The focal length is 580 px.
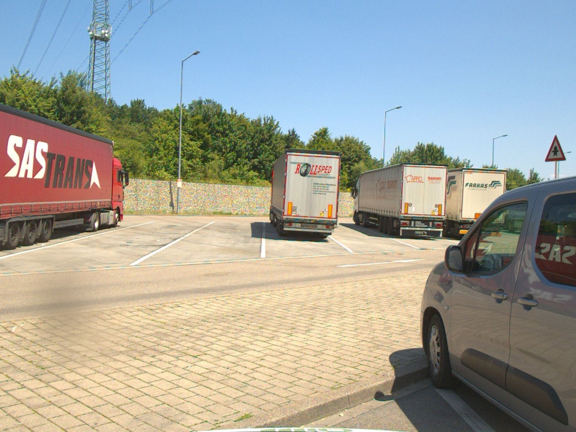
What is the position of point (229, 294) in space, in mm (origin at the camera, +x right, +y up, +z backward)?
(-920, -1180, -9179)

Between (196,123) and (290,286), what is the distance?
45996mm

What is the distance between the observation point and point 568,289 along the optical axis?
3.29m

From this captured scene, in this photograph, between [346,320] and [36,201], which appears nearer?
[346,320]

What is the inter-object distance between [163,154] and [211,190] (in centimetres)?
508

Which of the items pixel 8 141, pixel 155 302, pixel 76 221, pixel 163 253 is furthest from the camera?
pixel 76 221

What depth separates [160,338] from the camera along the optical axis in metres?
6.19

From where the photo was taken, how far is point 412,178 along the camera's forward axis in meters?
32.2

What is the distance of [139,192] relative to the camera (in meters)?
45.9

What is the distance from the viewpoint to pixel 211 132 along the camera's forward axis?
56687mm

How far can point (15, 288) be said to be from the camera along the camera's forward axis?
10639 mm

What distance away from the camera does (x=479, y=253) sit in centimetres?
478

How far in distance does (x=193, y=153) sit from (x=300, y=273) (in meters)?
40.4

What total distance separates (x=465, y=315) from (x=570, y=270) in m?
1.46

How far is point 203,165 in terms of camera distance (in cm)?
5535

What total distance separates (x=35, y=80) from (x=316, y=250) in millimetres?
31881

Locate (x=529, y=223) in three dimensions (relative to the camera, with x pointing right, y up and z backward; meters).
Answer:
(1.61, -0.05, -3.92)

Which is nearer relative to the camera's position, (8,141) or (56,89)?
(8,141)

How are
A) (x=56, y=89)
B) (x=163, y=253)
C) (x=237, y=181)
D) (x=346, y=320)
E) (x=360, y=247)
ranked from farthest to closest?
(x=237, y=181) → (x=56, y=89) → (x=360, y=247) → (x=163, y=253) → (x=346, y=320)

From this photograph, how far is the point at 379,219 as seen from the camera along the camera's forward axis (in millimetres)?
38110

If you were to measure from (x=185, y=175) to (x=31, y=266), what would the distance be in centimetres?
3791

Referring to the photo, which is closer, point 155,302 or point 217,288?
point 155,302

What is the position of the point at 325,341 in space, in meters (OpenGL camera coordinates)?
(0.41, -1.32, -6.41)
